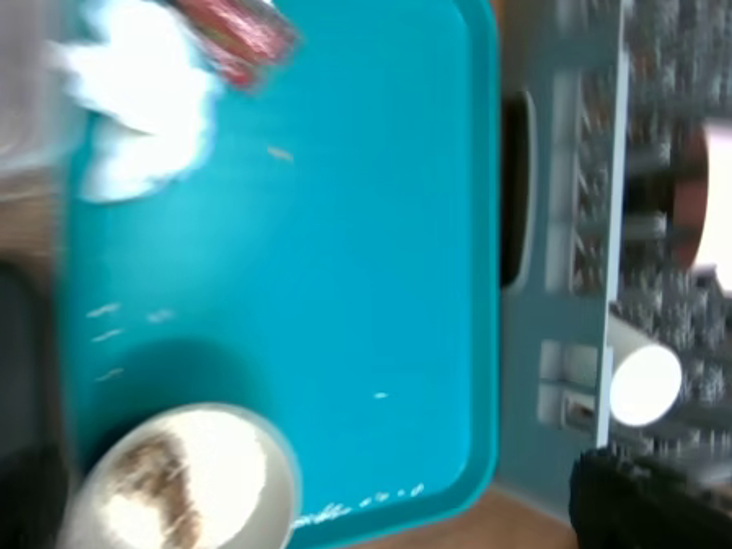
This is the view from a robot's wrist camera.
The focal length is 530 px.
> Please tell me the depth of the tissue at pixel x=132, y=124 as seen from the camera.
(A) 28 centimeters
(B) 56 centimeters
(A)
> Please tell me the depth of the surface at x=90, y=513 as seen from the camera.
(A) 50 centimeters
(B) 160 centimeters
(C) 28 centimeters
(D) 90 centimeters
(C)
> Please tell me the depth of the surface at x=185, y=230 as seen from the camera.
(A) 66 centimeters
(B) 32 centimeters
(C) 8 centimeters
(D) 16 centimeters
(B)
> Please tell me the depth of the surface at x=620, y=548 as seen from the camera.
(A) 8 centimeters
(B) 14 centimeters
(A)
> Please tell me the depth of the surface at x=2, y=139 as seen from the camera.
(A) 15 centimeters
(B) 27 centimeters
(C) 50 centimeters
(B)
